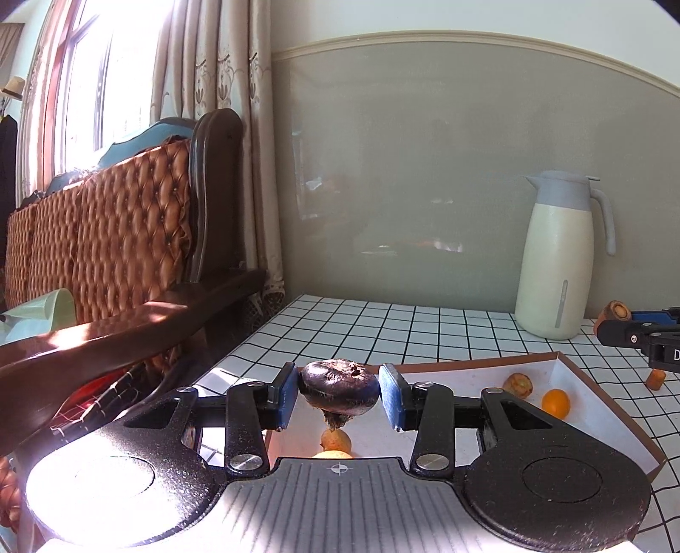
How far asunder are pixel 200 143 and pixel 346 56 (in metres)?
0.343

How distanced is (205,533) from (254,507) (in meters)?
0.011

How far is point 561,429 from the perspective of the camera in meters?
0.063

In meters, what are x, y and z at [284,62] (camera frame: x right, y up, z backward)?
(-0.123, 0.510, -0.561)

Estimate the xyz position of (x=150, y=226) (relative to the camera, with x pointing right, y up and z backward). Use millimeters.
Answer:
(-372, 131, -533)

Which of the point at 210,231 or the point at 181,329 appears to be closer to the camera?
the point at 181,329

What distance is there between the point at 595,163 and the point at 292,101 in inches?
25.24

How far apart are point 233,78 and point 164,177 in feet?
0.853

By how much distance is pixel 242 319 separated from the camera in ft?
2.045

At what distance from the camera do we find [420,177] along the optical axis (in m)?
0.566

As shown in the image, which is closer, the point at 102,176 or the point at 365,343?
the point at 365,343

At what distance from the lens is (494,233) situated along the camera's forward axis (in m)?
0.551

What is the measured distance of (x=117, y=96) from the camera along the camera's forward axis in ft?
2.841

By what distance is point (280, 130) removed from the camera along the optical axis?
2.016ft

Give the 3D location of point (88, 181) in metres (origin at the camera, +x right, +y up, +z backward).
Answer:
(-0.701, 0.312, -0.635)

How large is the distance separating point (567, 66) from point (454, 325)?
1.916 ft

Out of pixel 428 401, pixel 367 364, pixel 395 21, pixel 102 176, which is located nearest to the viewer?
pixel 428 401

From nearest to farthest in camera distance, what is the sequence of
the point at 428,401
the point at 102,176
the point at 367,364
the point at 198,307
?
the point at 428,401, the point at 367,364, the point at 198,307, the point at 102,176

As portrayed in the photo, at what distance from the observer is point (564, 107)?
424 mm

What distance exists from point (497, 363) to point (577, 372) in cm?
10.2

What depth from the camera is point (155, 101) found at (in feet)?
1.918

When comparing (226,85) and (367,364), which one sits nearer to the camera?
(367,364)

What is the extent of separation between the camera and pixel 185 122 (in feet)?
1.859
